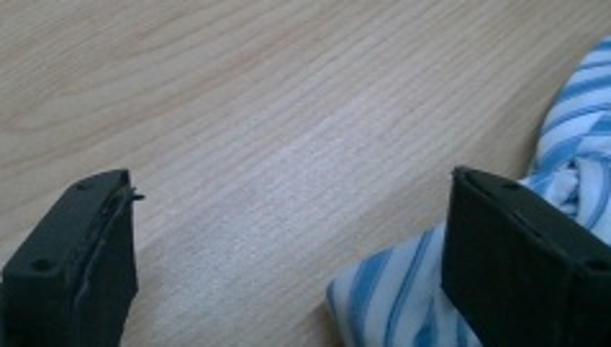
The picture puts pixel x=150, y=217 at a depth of 13.1cm.
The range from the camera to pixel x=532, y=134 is 16.2cm.
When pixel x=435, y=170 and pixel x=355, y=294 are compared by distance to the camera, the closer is pixel x=355, y=294.
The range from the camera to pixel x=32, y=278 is 6.4cm.
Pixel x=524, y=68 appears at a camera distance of 17.0cm.
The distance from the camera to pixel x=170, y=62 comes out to 14.7cm.
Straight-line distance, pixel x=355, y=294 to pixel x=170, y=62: 8.2cm.
